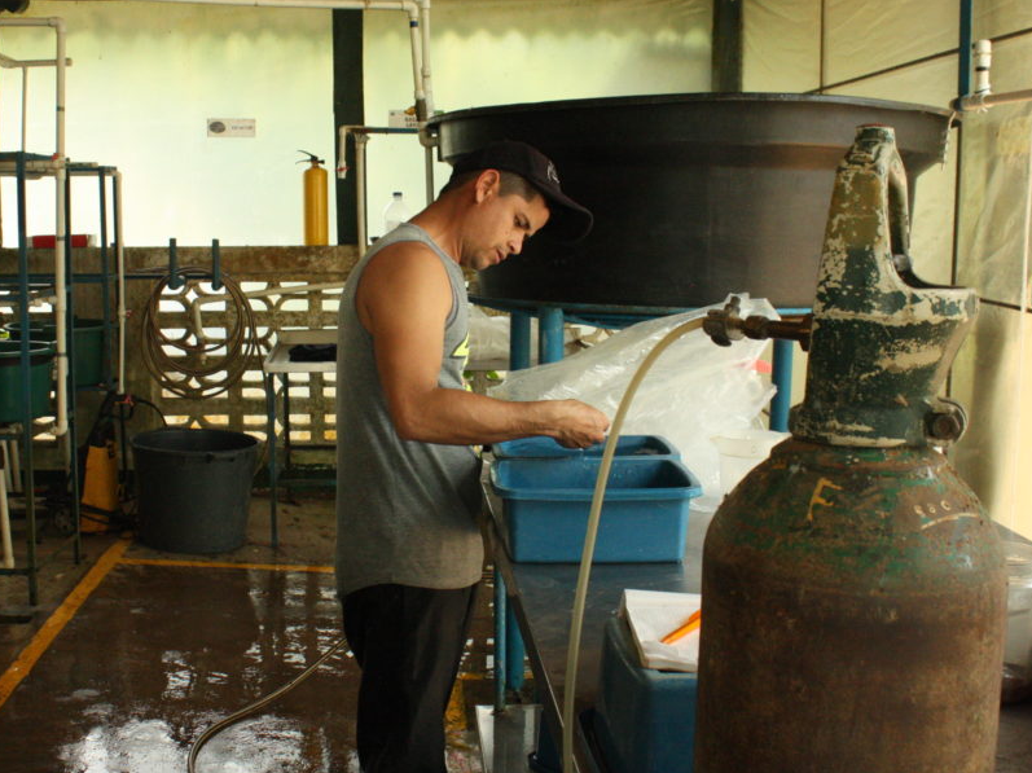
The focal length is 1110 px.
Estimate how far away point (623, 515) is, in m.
1.905
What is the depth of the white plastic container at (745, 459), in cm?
235.5
